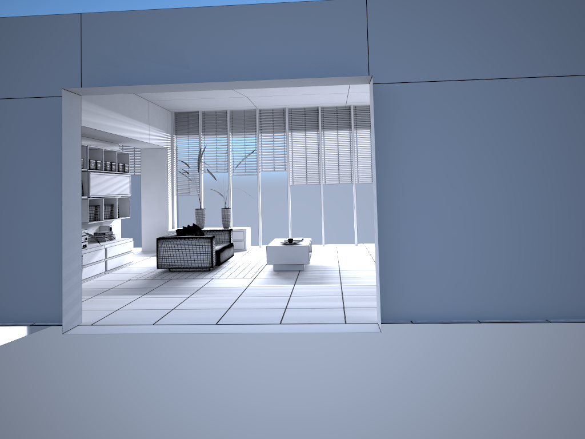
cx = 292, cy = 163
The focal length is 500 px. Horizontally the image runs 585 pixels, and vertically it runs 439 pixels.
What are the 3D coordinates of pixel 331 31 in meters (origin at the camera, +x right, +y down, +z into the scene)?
(0.38, -1.27, 4.84)

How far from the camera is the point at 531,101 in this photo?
4670 mm

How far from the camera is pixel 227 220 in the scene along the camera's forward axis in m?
10.7

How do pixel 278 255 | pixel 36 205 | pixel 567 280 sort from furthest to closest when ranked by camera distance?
pixel 278 255 → pixel 36 205 → pixel 567 280

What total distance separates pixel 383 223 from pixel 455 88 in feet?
4.70

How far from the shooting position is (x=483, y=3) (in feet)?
15.6

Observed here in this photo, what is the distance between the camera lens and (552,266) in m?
4.58

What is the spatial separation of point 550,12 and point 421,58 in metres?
1.25

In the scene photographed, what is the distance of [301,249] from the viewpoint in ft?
25.0

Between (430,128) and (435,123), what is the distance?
2.6 inches

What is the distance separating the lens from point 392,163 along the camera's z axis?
15.5ft

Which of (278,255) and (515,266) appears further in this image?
(278,255)

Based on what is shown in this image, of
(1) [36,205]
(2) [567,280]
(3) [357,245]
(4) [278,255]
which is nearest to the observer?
(2) [567,280]

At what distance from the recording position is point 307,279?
6905 millimetres

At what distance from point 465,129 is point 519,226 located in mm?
1013

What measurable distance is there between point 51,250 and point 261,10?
3123mm

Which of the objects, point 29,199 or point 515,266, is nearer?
point 515,266

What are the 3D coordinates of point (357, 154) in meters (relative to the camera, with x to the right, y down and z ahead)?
(1.43, -0.21, 11.04)

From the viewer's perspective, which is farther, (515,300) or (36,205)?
(36,205)

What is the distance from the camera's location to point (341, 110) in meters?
11.1

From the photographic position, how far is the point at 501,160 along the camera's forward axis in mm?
4666

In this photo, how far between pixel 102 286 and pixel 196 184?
4304 mm

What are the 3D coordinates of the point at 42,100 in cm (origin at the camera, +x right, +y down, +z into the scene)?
(-249, -62, 503)
